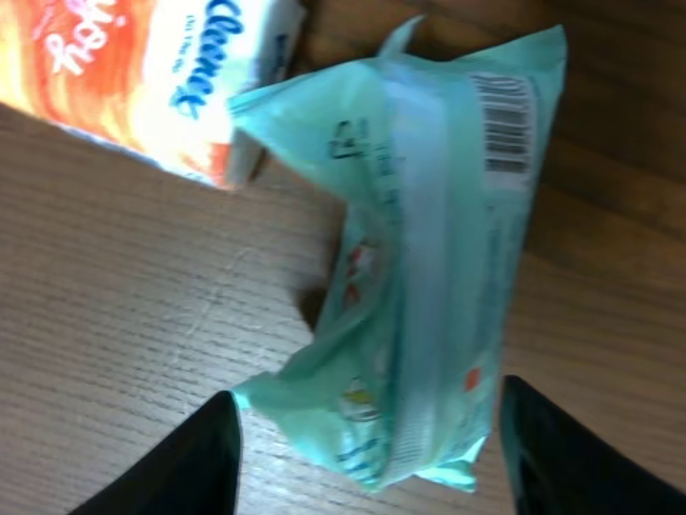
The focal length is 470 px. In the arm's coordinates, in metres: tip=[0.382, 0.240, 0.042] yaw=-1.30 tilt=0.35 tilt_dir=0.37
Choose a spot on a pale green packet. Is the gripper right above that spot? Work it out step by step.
Pale green packet: pixel (412, 133)
Going straight down, the gripper lands at: (355, 426)
Offset right in the image ~ 0.011 m
Offset up in the image ~ 0.059 m
Image right, in the arm's axes = (cos(yaw), sin(yaw)) = (cos(-1.30), sin(-1.30)) = (0.267, -0.964)
Image up, in the arm's axes = (-sin(yaw), cos(yaw)) = (0.964, 0.267)
Move = offset right * image right + offset up * image up = 0.011 * (0.267, -0.964) + 0.059 * (0.964, 0.267) = (0.060, 0.005) m
Target = tip + move = (0.382, 0.240) + (0.060, 0.005) = (0.442, 0.245) m
Length of the move = sqrt(0.060**2 + 0.005**2) = 0.060 m
Lined up (within 0.02 m)? 0.060 >= 0.02, so no
